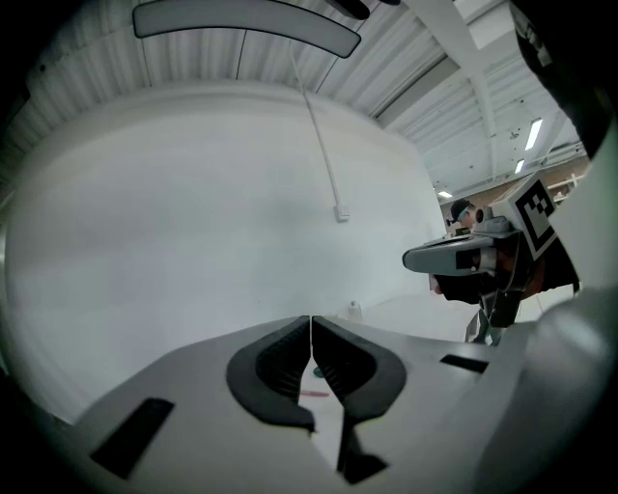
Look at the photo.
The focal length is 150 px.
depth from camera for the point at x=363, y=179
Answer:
Approx. 100.4 centimetres
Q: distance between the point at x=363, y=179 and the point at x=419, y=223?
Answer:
Approx. 82.5 centimetres
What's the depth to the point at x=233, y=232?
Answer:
Approx. 58.9 centimetres
